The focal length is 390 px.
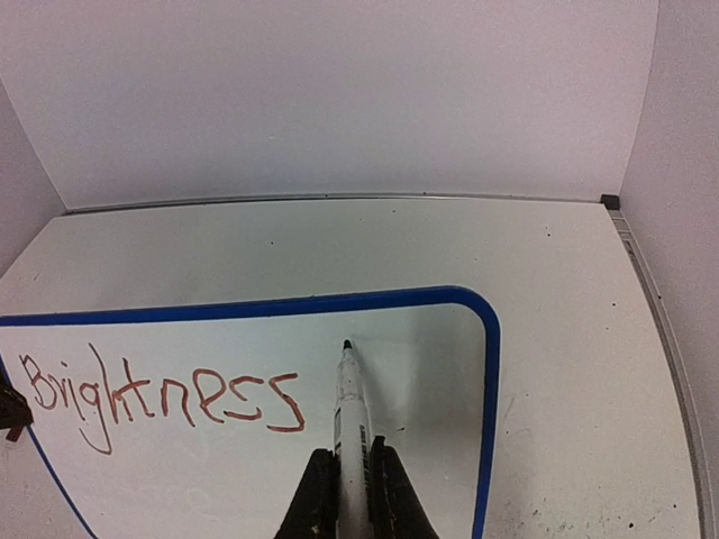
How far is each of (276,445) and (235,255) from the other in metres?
0.373

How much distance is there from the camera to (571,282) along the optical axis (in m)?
0.386

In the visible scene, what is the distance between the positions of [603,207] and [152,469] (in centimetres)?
58.9

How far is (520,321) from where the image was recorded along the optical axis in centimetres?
36.2

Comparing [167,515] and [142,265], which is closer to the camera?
[167,515]

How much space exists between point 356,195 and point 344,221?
0.308 feet

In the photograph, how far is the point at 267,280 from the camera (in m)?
0.462

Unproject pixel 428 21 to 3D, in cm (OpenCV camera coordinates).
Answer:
(9.3, -29.8, 39.5)

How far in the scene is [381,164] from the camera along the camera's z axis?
1.819ft

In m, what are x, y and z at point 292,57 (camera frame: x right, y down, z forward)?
(-0.078, -0.283, 0.462)

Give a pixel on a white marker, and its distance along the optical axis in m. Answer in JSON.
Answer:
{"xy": [353, 410], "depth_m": 0.106}

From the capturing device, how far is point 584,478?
24.1cm

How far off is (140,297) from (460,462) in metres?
0.467

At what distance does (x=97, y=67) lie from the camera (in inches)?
19.97

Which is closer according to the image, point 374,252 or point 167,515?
point 167,515

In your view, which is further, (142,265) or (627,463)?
(142,265)

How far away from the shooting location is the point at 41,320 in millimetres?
169

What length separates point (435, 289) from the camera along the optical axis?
0.140 m
